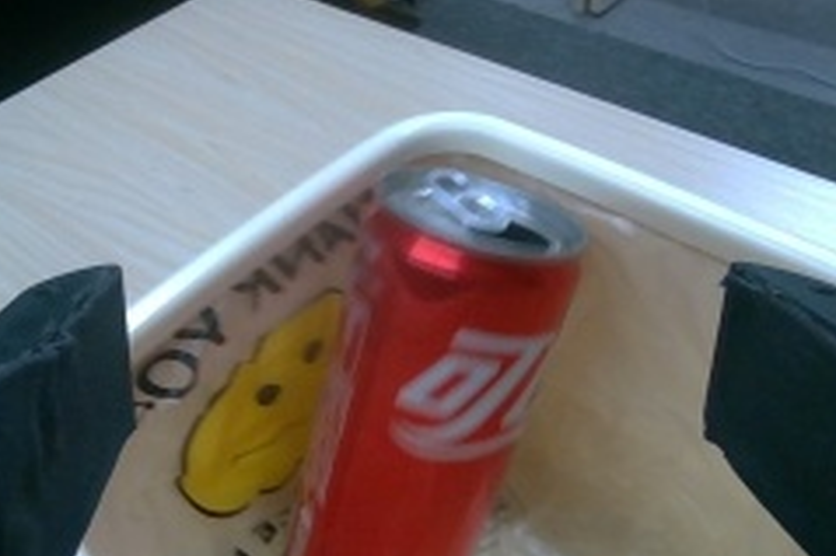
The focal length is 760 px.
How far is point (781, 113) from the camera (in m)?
1.40
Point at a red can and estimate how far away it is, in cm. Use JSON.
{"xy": [431, 424], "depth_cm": 18.5}
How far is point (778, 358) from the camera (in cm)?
8.3
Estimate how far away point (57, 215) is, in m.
0.43
